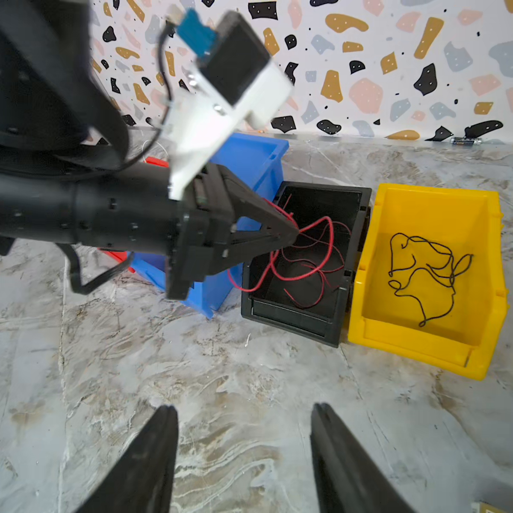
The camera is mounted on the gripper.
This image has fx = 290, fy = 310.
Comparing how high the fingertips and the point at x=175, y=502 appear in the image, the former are higher.
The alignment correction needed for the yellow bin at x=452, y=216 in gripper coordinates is 0.244 metres right and 0.027 metres down.
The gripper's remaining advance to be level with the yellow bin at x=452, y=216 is 0.264 metres.
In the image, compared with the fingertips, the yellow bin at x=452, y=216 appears higher.
